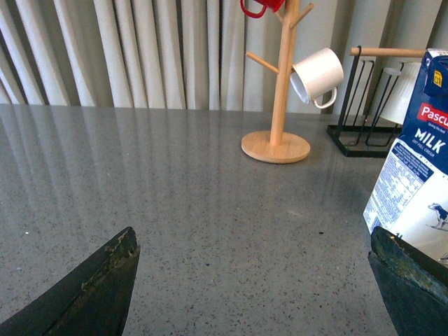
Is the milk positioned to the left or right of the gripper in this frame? right
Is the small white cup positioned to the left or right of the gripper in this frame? right
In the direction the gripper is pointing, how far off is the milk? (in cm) 14.3
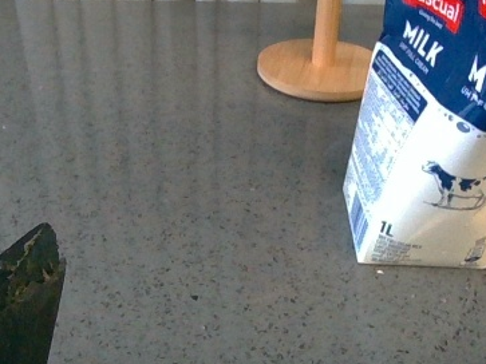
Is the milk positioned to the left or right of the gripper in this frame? right
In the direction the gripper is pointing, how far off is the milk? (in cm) 14.2
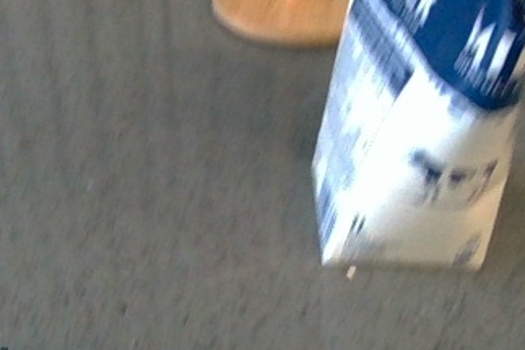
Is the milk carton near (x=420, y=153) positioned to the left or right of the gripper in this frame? right
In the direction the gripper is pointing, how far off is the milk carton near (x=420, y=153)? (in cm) 12.9
